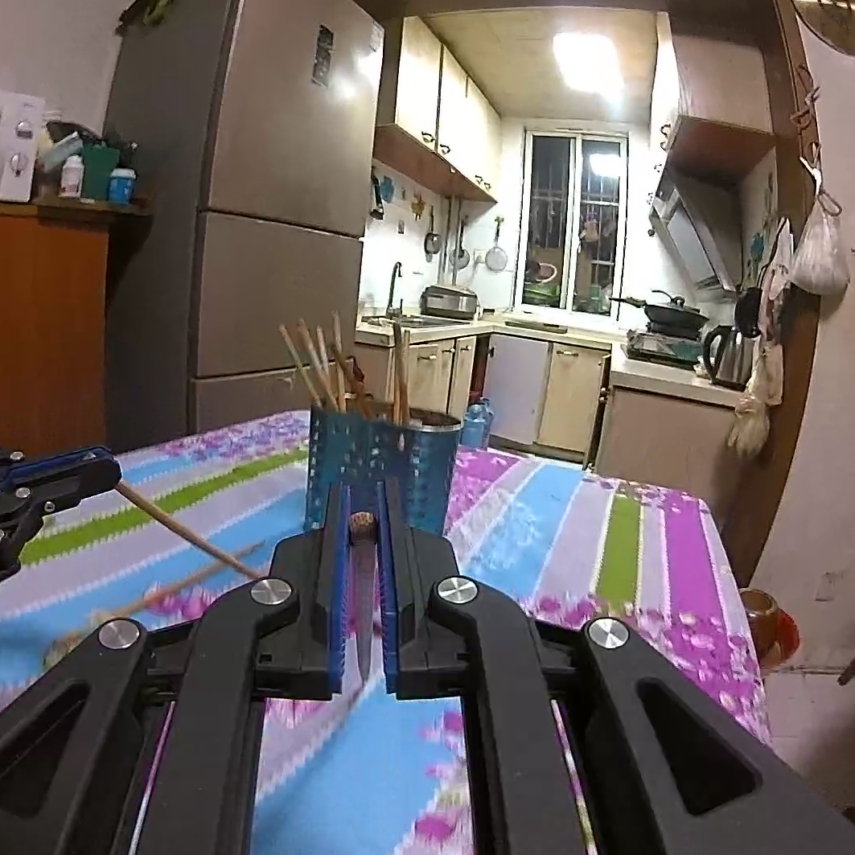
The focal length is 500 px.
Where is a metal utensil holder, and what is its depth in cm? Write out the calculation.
Position in the image: (350, 449)
Edges: (308, 467), (453, 472)
Apparent size = √((453 − 308)² + (472 − 467)²) = 145 px
True size ≈ 14.1 cm
Distance = focal length × true size ÷ apparent size = 500 × 14.1 ÷ 145 = 48.6 cm
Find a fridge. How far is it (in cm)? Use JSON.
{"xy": [242, 100], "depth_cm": 92.8}
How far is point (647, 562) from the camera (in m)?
0.439
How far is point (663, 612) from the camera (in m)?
0.345
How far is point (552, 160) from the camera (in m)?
3.221
